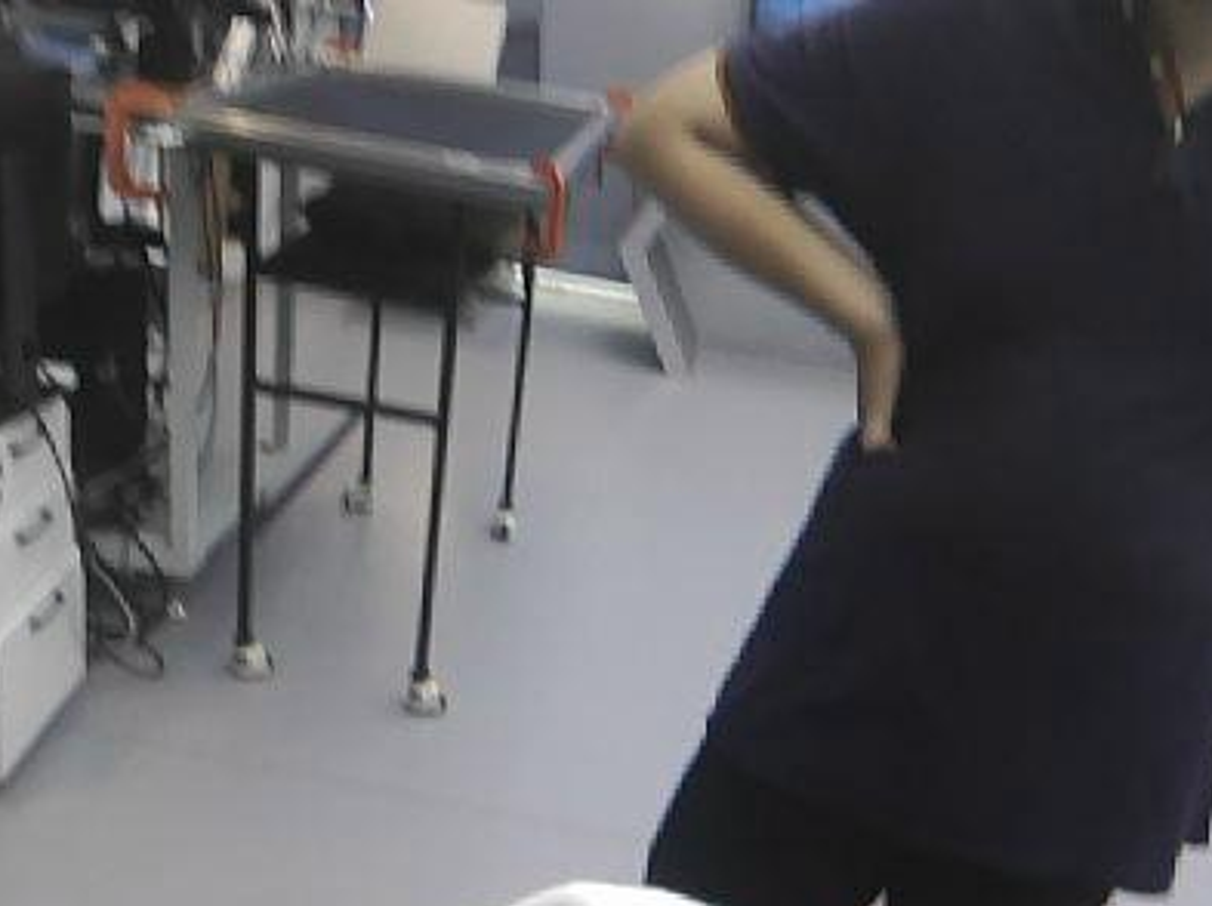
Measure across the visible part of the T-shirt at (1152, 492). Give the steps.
Actual span ≈ 62.2 cm
Edge pixels: (1143, 888), (1161, 109)
Span in pixels = √((1161 - 1143)² + (888 - 109)²) = 779 px
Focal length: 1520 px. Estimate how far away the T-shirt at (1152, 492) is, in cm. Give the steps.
Depth = focal length × actual span / span in pixels = 1520 × 62.2 / 779 = 121.4 cm
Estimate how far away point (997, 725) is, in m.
1.23
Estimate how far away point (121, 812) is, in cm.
253.3
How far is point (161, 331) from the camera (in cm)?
298.4
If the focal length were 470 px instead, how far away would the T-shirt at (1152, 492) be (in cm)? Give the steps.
Depth = focal length × actual span / span in pixels = 470 × 62.2 / 779 = 37.5 cm
